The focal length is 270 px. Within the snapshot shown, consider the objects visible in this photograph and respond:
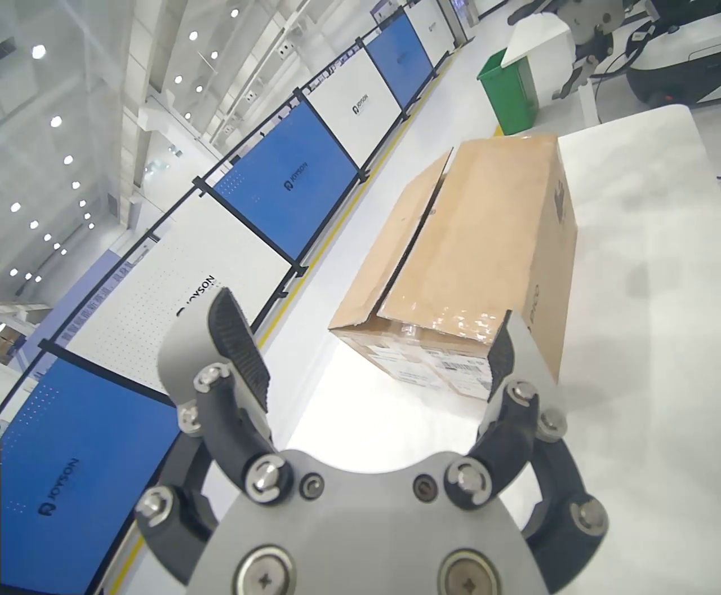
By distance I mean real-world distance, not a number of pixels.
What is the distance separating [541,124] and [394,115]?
7.806 feet

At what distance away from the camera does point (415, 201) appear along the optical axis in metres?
0.380

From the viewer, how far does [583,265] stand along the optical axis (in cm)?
36.7

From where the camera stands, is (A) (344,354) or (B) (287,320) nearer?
(A) (344,354)

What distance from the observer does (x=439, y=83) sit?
3.898 metres

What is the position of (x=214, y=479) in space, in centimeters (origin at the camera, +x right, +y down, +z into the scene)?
(-92.1, 108.8, 154.7)

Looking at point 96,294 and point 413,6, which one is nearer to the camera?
point 96,294

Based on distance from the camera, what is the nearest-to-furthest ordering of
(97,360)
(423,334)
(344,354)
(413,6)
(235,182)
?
(423,334), (344,354), (97,360), (235,182), (413,6)

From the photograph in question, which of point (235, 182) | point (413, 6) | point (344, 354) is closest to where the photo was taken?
point (344, 354)

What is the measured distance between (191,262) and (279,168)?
46.64 inches

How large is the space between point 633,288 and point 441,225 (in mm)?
252

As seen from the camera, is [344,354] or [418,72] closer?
[344,354]

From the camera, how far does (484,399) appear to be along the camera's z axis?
0.339 meters

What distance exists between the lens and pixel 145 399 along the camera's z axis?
5.966 feet

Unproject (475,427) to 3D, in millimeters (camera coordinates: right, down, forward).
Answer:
(135, 165, 337)

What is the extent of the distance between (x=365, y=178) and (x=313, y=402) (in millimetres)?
3171

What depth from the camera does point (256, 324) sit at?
7.879 feet

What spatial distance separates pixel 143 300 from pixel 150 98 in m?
7.103

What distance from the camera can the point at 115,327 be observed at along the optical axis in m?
1.724

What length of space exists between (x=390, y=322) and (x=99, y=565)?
9.426ft

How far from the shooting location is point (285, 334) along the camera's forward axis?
2.133 metres

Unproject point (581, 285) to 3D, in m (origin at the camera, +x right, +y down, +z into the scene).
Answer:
(0.287, -0.017, 0.355)

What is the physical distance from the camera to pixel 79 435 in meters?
1.562
